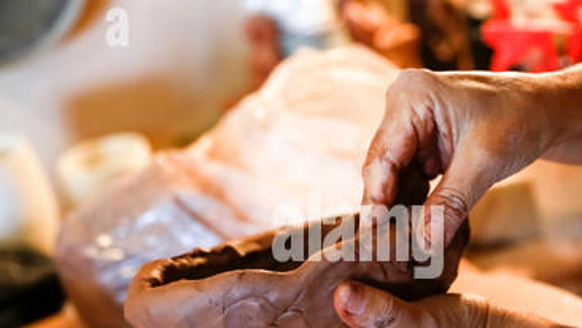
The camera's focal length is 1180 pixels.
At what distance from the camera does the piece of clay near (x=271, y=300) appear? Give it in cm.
62.5
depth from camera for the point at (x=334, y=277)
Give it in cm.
63.0
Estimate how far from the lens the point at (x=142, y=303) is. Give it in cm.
63.0
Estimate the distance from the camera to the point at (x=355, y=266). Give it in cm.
63.2
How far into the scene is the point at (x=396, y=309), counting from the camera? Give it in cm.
63.0
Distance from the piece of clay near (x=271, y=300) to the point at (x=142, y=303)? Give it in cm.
7.0
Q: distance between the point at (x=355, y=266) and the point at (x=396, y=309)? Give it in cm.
3.2
